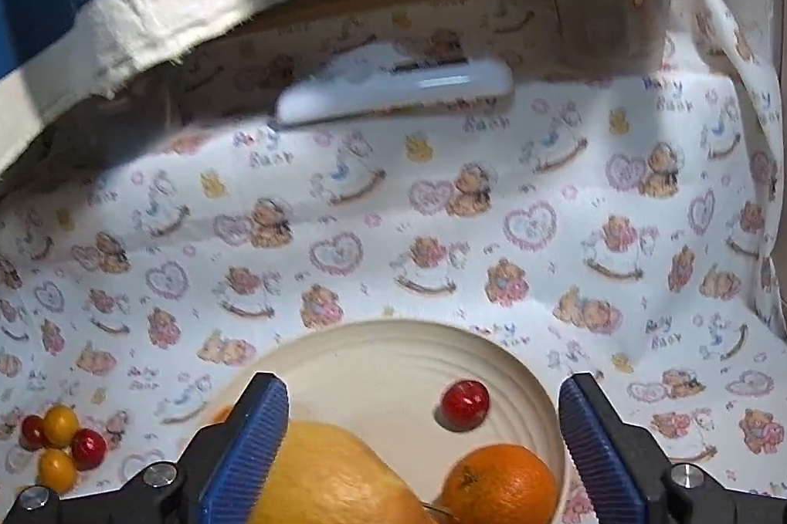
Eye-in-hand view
Query: Can I get the width of the small red fruit at (464, 404) in cm?
Result: Roughly 2.5cm.
